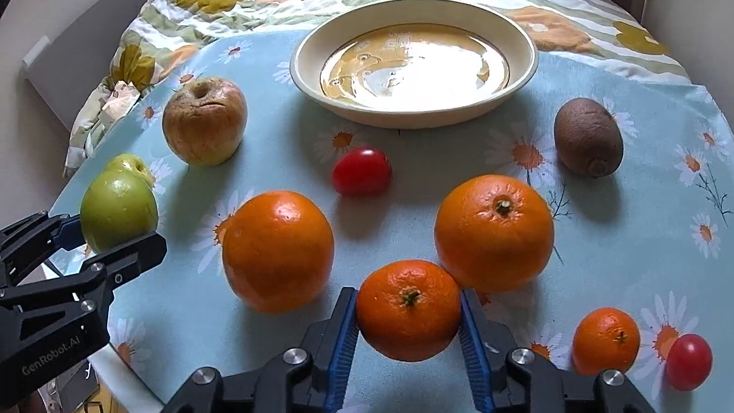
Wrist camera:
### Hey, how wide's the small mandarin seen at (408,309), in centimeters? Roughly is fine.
Best guess: 4cm.

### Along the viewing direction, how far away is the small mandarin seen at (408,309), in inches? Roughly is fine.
The small mandarin seen at (408,309) sits about 4in away.

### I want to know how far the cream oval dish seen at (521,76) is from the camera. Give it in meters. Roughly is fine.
Estimated at 0.20m.

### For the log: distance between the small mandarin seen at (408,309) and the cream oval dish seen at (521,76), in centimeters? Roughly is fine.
Straight line: 18cm.

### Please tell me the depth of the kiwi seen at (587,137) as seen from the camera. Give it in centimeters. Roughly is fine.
The camera is 16cm from the kiwi seen at (587,137).

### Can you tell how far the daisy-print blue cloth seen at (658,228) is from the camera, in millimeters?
I'd say 161mm.

